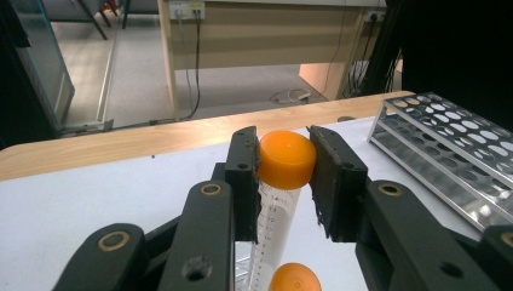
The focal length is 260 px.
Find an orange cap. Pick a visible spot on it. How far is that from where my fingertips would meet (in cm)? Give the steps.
Where the fingertips would meet: at (279, 150), depth ≈ 11.2 cm
Orange cap: at (287, 149), depth ≈ 10.1 cm
Ahead = object depth − fingertip depth = 10.1 − 11.2 = -1.1 cm
Right of the fingertips ≈ 0.2 cm
Down from the fingertips ≈ 0.0 cm
Distance = √(ahead² + right² + down²) = √((-1.1)² + 0.2² + 0.0²) = 1.1 cm
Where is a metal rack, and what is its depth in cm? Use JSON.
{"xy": [451, 148], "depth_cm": 29.1}
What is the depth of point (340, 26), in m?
1.547
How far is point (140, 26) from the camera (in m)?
3.419
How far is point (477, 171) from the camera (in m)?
0.293
